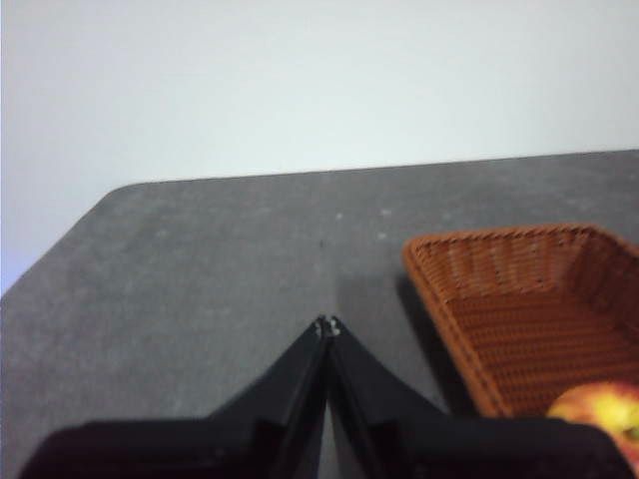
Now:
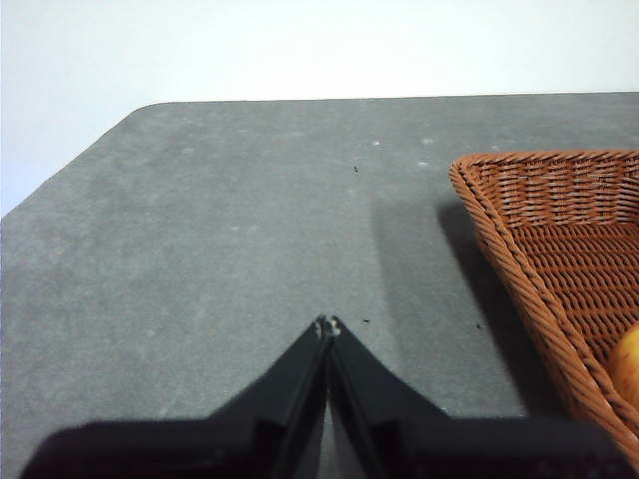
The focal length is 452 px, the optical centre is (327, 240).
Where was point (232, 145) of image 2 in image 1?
[204, 225]
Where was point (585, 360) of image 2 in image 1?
hidden
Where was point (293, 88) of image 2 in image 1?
[260, 164]
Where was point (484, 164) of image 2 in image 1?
[432, 244]
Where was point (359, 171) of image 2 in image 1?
[324, 246]
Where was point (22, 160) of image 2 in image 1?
out of view
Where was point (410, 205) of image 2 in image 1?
[372, 278]
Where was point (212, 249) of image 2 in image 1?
[187, 336]
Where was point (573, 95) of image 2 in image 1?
[516, 160]
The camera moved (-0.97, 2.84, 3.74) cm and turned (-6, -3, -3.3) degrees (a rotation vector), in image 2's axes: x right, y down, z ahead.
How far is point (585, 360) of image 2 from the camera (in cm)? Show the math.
Match in image 1: hidden, so can't triangulate
Depth by eye ~ 18.8 cm
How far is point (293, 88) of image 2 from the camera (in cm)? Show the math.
Match in image 1: (260, 164)
Lens distortion: small
With the camera's turn undone = (260, 164) rotated by (6, 3, 3.3) degrees = (289, 112)
Shift in y = 112 - 88 = 24 px
Pixels from centre = 112 - 240 = -128 px
Depth = (focal length * move down - pixels from centre * move ahead) / shift = (452 * 2.84 - (-128) * 3.74) / 24 = (1283.68 - (-478.72)) / 24 = 1762.4 / 24 = 73.4 cm
